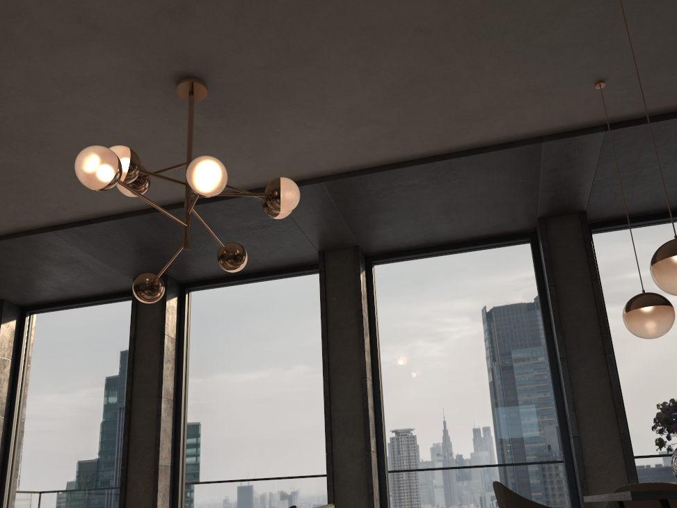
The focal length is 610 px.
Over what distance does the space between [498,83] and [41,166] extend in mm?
3020

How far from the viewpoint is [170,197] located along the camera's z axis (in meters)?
4.69

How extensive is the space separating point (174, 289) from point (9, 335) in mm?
1929

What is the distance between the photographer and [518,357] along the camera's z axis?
5085mm

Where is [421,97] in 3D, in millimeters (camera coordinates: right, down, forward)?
(493, -922, 3742)

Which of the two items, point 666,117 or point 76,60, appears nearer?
point 76,60

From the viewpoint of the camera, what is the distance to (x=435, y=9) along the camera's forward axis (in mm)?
3130

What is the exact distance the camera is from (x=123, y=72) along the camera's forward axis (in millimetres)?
3430

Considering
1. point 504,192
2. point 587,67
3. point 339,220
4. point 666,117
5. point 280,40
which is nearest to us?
point 280,40

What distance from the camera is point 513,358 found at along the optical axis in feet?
16.7

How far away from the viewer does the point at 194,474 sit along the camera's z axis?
5434 millimetres

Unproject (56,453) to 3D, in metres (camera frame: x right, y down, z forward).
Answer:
(-2.78, 1.96, 5.89)

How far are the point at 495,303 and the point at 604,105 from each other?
6.45 feet

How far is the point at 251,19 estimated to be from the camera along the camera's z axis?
3.13 m

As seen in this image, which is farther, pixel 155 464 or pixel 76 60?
pixel 155 464

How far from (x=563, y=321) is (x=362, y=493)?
2.10 meters

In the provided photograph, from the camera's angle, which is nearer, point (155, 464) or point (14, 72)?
point (14, 72)

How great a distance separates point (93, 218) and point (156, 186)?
30.2 inches

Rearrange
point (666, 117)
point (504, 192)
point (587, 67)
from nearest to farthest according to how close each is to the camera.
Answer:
point (587, 67) < point (666, 117) < point (504, 192)

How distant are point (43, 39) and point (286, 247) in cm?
273

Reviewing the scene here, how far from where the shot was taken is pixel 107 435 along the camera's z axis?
581cm

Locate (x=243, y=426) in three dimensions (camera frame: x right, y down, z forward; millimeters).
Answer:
(-871, 1576, 5485)

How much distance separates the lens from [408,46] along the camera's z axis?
11.0ft
